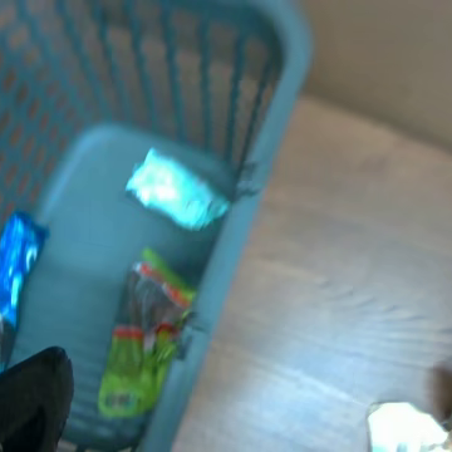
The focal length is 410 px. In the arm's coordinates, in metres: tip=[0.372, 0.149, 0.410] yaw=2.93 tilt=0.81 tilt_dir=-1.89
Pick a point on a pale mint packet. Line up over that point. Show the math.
Pale mint packet: at (167, 187)
Spot straight below the gripper: (231, 373)
Gap right in the picture ≈ -0.085 m
Gap up in the picture ≈ 0.206 m
Picture right, in the arm's axes = (cos(yaw), sin(yaw)) = (cos(2.93), sin(2.93)) = (-0.978, 0.210)
Picture up, in the arm's axes = (-sin(yaw), cos(yaw)) = (-0.210, -0.978)
Move = gap right × picture right + gap up × picture up = -0.085 × (-0.978, 0.210) + 0.206 × (-0.210, -0.978) = (0.040, -0.219) m
Goal = tip + move = (0.372, 0.149) + (0.040, -0.219) = (0.412, -0.070) m
Distance to move = √(0.040² + (-0.219)²) = 0.223 m
Lined up to begin with (within 0.02 m)? 0.223 ≥ 0.02, so no
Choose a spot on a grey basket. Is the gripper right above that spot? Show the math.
Grey basket: at (30, 89)
Spot straight below the gripper: (231, 373)
Gap right in the picture ≈ -0.224 m
Gap up in the picture ≈ 0.275 m
Picture right, in the arm's axes = (cos(yaw), sin(yaw)) = (cos(2.93), sin(2.93)) = (-0.978, 0.210)
Picture up, in the arm's axes = (-sin(yaw), cos(yaw)) = (-0.210, -0.978)
Move = gap right × picture right + gap up × picture up = -0.224 × (-0.978, 0.210) + 0.275 × (-0.210, -0.978) = (0.161, -0.316) m
Goal = tip + move = (0.372, 0.149) + (0.161, -0.316) = (0.533, -0.167) m
Distance to move = √(0.161² + (-0.316)²) = 0.355 m
Lined up (within 0.02 m)? 0.355 ≥ 0.02, so no
